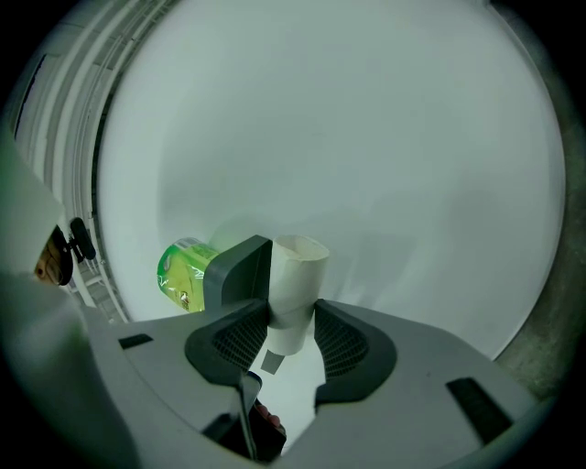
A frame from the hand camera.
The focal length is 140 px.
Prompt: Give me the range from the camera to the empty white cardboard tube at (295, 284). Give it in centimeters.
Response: around 8.7 cm

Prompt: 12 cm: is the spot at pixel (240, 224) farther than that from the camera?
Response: yep

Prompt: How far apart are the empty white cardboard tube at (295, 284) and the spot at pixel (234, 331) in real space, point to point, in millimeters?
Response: around 46 mm

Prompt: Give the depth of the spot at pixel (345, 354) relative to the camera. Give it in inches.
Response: around 2.5 in

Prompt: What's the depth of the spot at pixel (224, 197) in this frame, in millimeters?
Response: around 171 mm

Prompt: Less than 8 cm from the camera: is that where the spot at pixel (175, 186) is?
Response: nope

